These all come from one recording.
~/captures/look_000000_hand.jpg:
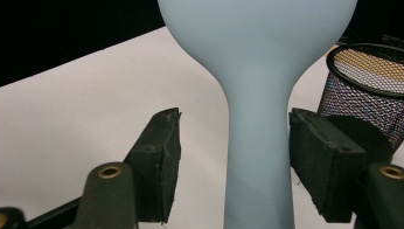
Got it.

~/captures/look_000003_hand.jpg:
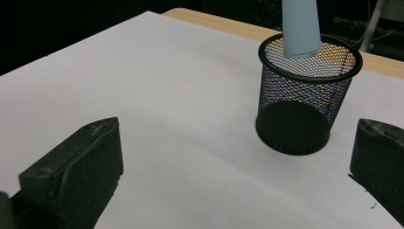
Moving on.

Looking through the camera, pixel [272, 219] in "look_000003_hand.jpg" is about 8.4in away.
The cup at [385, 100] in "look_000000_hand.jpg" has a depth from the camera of 7.1in.
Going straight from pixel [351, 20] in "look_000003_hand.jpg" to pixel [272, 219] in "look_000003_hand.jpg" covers 78.4in.
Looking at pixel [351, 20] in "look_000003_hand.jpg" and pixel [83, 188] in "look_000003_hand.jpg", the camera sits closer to pixel [83, 188] in "look_000003_hand.jpg".
